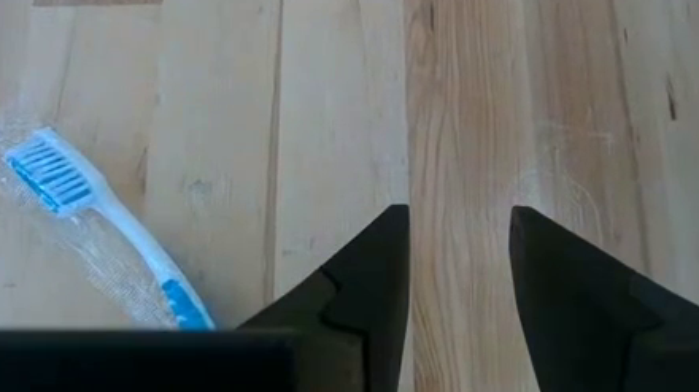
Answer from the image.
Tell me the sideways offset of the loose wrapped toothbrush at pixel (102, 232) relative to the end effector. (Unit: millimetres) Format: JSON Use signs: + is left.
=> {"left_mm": 110}
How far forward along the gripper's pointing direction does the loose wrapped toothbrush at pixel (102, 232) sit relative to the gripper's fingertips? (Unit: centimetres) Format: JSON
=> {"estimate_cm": 4.8}
